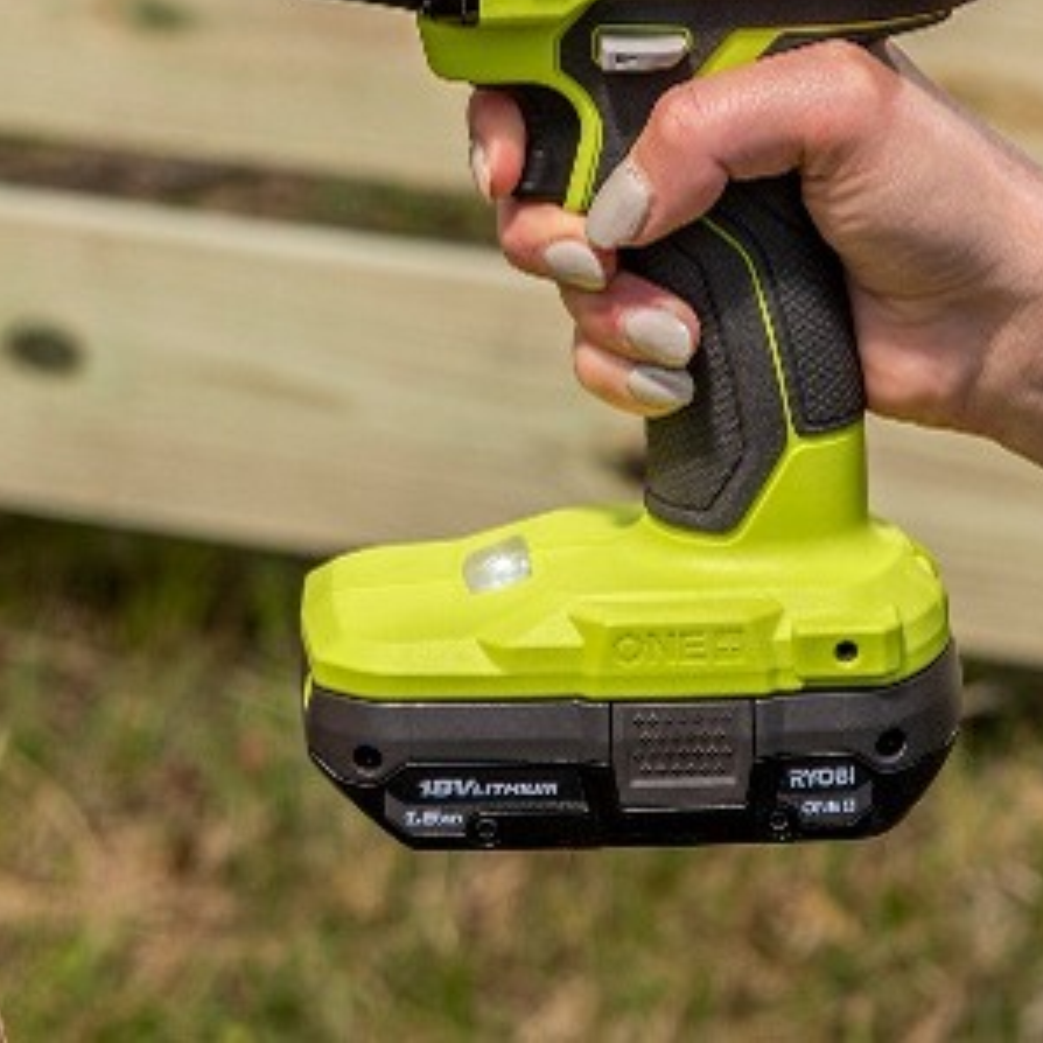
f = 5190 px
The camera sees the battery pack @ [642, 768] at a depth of 37 in.
